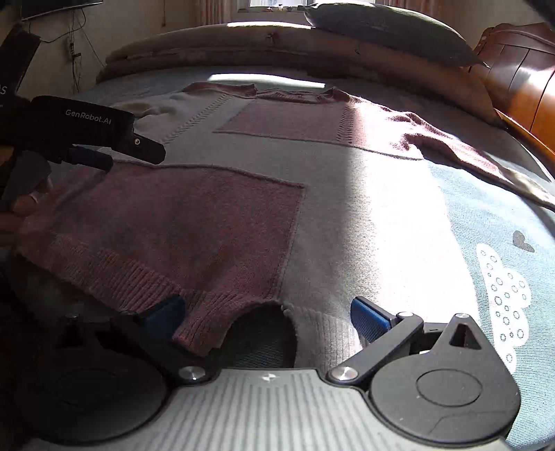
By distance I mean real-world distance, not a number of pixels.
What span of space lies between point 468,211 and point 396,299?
0.566 feet

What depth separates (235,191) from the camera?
0.729 ft

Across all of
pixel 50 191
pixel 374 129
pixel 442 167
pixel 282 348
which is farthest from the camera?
pixel 374 129

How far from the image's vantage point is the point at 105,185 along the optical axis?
23.3cm

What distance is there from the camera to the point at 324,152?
11.20 inches

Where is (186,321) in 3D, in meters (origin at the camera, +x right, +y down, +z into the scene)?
(-0.048, 0.046, 0.138)

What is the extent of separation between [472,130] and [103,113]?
2.545 ft

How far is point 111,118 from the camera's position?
12.8 cm

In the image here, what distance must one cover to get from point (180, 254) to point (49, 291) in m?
0.116

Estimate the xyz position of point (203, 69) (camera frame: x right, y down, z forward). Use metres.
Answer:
(-0.256, -0.648, 0.806)

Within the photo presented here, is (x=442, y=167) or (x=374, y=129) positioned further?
(x=374, y=129)

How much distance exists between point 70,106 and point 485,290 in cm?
33.6

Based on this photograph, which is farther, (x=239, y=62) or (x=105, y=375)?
(x=239, y=62)

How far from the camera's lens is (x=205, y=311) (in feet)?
0.470

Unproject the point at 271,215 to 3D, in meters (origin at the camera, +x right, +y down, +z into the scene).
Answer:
(0.001, -0.019, 0.202)

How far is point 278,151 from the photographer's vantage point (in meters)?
0.281

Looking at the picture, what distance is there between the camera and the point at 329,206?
21.2 centimetres

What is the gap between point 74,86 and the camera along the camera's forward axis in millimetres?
1188

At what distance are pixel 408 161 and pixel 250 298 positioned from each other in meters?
0.258

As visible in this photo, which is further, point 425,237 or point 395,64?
point 395,64

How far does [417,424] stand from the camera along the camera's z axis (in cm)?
3.6

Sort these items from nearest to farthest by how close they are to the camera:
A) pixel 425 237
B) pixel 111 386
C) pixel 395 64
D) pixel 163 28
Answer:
pixel 111 386 → pixel 425 237 → pixel 395 64 → pixel 163 28

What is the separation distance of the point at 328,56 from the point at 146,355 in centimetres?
102.6
